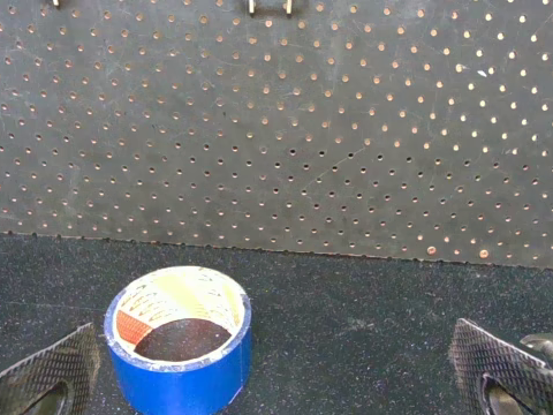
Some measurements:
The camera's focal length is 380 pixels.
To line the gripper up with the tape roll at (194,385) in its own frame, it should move 4.8 cm to the left and 11.5 cm down.
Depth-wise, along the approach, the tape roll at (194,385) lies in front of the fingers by 6.8 cm.
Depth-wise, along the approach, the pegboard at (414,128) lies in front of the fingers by 24.7 cm.
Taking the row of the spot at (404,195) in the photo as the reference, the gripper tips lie below it.
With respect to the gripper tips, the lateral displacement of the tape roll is 4.8 cm to the left.
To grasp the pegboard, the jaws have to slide right.
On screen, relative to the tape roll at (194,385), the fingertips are higher.
